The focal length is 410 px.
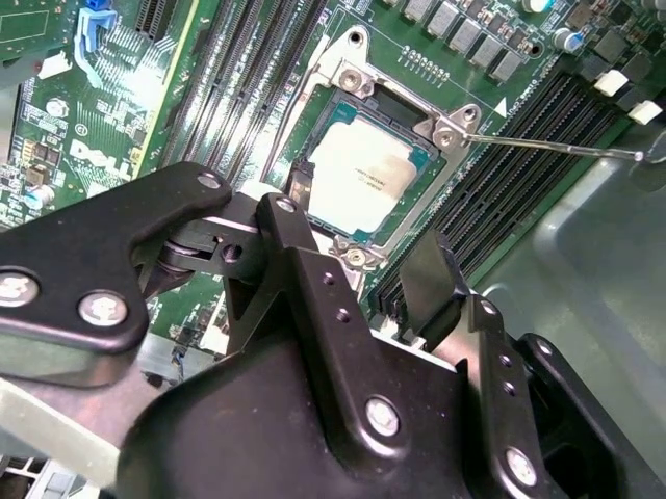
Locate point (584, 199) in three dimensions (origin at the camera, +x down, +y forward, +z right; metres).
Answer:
(-0.022, 0.188, 0.116)

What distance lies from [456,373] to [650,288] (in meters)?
0.099

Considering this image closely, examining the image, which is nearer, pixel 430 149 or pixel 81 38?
pixel 81 38

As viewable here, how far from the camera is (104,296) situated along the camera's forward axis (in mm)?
61

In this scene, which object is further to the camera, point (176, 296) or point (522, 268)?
point (176, 296)

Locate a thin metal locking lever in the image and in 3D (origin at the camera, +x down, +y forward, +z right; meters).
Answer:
(554, 147), at (-0.032, 0.129, 0.070)

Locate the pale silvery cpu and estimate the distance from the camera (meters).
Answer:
[359,172], 0.176 meters

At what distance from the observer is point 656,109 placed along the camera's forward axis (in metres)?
0.150

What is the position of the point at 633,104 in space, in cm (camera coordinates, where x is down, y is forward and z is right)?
(-5.3, 15.1, 11.1)

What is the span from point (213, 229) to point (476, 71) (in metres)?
0.123

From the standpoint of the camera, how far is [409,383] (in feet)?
0.266

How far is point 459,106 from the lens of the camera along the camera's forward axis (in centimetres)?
16.9

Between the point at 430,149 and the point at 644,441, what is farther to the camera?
the point at 430,149

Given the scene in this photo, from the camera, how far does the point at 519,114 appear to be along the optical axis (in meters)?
0.170

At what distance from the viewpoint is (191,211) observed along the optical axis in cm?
9.3

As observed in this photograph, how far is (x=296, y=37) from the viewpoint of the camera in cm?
15.3

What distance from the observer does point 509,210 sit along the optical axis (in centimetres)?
19.3

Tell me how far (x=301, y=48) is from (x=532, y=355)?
131mm

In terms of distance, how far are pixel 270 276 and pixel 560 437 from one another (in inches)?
3.14
